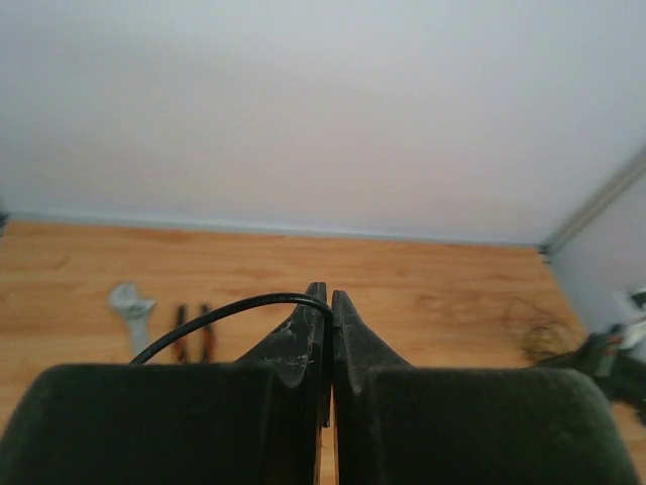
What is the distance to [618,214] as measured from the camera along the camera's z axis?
861 mm

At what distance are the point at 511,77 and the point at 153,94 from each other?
1.783 ft

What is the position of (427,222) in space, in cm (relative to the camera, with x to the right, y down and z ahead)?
(21.6, -5.1, 86.9)

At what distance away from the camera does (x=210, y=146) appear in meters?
0.632

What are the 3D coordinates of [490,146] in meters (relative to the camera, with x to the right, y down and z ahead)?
(0.297, -0.185, 0.725)

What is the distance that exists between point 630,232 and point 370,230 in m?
0.556

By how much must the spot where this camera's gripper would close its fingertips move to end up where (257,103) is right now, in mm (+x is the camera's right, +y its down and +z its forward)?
(-106, -231, 438)

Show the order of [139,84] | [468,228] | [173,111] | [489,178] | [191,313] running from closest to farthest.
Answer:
[139,84] < [173,111] < [191,313] < [489,178] < [468,228]

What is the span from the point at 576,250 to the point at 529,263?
0.426ft

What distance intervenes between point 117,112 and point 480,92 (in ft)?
1.834

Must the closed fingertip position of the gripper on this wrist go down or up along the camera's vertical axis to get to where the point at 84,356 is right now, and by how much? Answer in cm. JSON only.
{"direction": "down", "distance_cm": 13.8}

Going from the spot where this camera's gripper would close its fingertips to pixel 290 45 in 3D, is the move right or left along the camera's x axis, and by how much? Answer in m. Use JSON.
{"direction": "left", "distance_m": 0.052}

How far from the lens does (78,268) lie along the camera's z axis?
2.072 ft

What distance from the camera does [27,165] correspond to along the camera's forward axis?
60.9 centimetres

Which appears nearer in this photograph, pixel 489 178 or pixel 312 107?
pixel 312 107

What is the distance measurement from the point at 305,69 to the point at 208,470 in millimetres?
594

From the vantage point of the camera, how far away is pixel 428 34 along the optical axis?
1.799 ft

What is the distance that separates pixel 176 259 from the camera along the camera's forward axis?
691mm

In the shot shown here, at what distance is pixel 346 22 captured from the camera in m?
0.518

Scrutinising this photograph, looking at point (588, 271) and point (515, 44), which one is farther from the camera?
point (588, 271)

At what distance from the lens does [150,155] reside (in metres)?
0.629

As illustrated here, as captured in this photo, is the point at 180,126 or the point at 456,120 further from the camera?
the point at 456,120

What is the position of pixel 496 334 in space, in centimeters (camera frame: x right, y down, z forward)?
(32.9, 17.5, 77.5)

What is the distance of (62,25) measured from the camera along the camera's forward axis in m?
0.470

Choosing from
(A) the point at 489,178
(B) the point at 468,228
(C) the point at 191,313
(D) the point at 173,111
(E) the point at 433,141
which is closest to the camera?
(D) the point at 173,111

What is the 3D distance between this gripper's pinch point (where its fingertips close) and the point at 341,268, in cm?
62.9

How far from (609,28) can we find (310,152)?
0.488 metres
